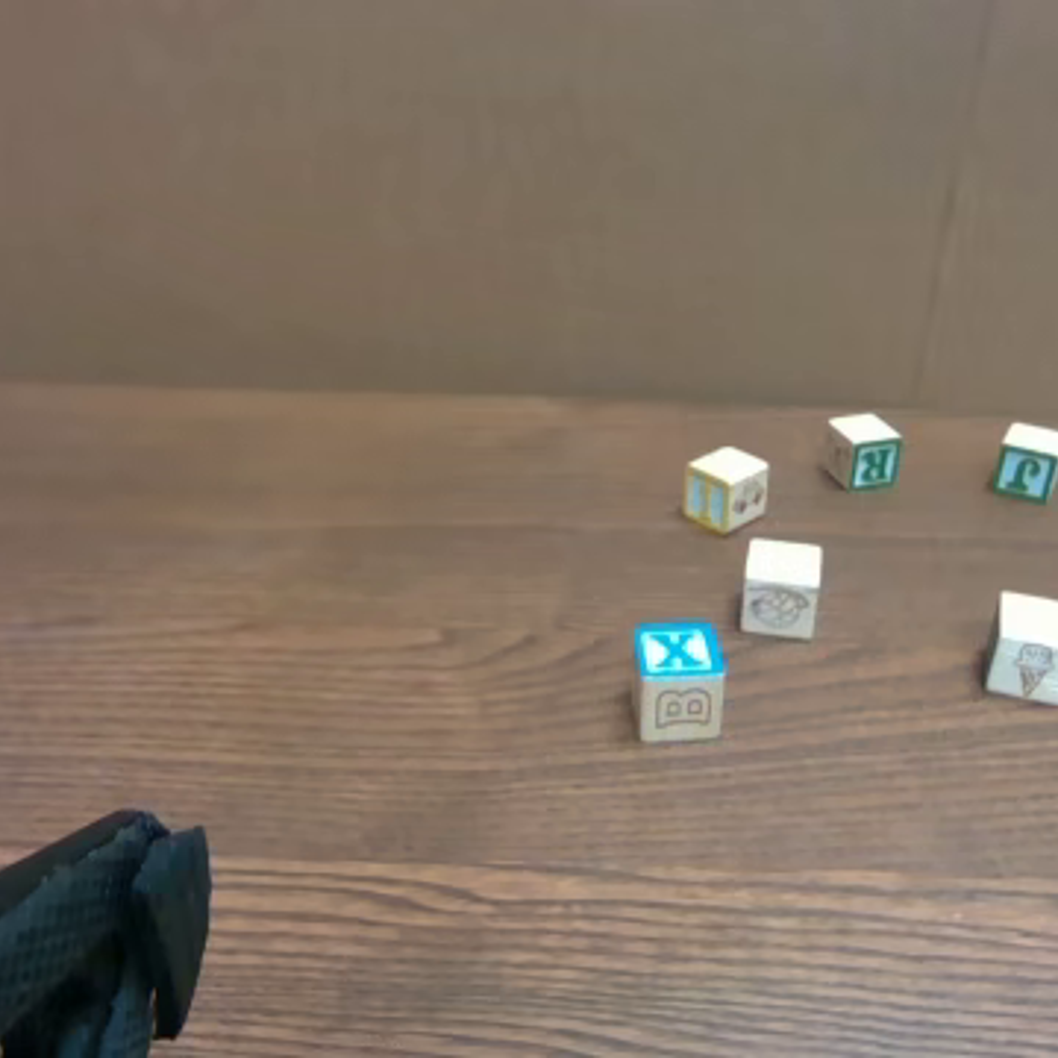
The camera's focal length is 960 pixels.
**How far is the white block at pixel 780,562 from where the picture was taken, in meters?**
Approximately 0.399m

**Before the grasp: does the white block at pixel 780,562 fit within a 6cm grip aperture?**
Yes

